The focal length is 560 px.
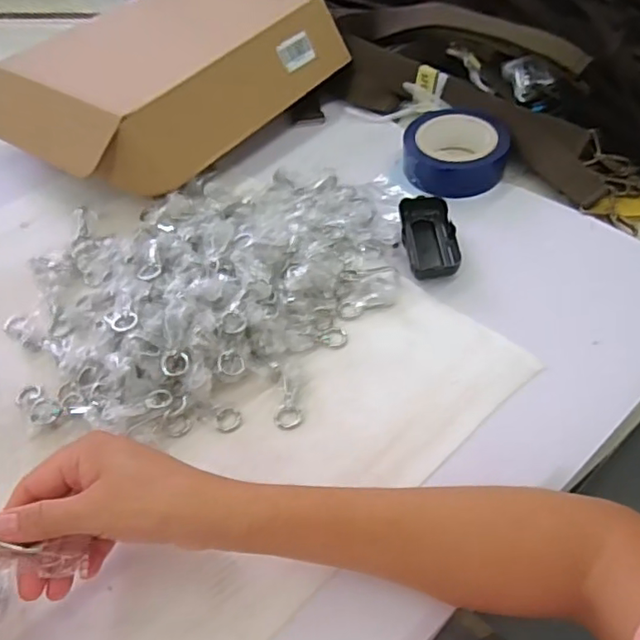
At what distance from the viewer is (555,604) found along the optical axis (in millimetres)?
304

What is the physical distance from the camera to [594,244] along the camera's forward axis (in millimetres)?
567

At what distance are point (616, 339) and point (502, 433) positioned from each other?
152 mm

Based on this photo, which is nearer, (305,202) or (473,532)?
(473,532)

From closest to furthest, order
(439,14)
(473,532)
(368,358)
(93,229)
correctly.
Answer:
(473,532) → (368,358) → (93,229) → (439,14)

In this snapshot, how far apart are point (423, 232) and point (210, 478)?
0.378m

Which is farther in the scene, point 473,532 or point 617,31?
point 617,31

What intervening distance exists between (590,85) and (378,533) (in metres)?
0.581

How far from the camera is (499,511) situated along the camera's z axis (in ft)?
1.074

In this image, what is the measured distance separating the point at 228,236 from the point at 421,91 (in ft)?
1.161

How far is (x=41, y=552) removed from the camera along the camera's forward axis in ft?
1.145

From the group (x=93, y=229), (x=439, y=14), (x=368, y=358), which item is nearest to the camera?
(x=368, y=358)

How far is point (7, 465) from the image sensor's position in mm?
472

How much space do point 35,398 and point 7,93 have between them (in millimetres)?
426

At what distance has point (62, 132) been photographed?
29.21 inches

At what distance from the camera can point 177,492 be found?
1.087 feet

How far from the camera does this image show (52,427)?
49.3 cm

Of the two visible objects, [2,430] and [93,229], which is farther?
[93,229]

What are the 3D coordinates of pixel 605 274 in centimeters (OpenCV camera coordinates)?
(28.3, -4.2, 54.0)

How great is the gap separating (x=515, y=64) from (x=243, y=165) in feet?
1.111

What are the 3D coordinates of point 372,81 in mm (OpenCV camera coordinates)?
(73, -304, 779)

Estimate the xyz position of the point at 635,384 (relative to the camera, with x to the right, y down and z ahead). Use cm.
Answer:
(26.7, 5.6, 44.8)

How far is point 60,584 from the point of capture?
35.3cm
